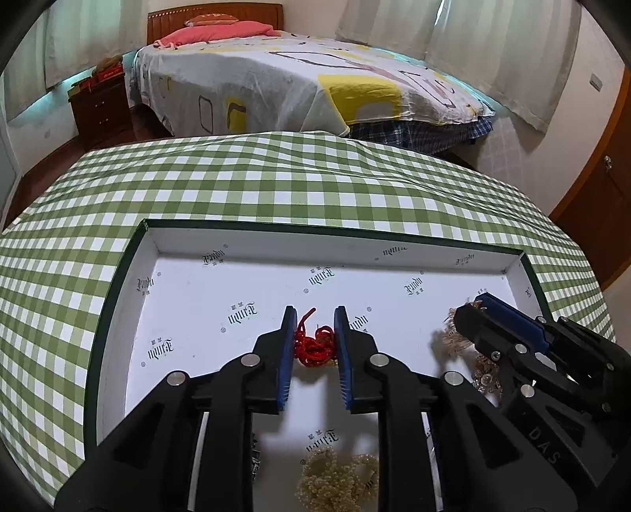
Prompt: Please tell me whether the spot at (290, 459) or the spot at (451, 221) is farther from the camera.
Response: the spot at (451, 221)

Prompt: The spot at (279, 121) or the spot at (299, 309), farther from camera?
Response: the spot at (279, 121)

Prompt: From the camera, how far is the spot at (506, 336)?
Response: 0.089 m

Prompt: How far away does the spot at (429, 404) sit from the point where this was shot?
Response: 0.062 m

